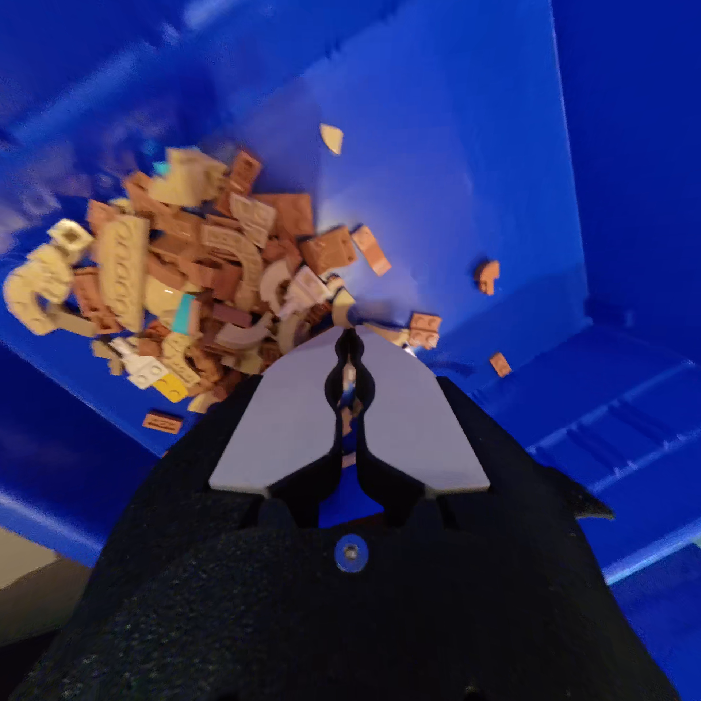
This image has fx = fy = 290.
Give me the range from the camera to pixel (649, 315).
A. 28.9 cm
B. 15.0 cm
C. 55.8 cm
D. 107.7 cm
B
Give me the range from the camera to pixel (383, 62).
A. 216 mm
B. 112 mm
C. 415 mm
B
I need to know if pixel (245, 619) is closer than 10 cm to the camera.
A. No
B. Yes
B
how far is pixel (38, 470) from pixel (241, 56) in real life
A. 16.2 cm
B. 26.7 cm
A
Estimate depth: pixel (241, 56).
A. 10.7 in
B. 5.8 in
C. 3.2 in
C
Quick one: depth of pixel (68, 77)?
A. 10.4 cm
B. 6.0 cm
B
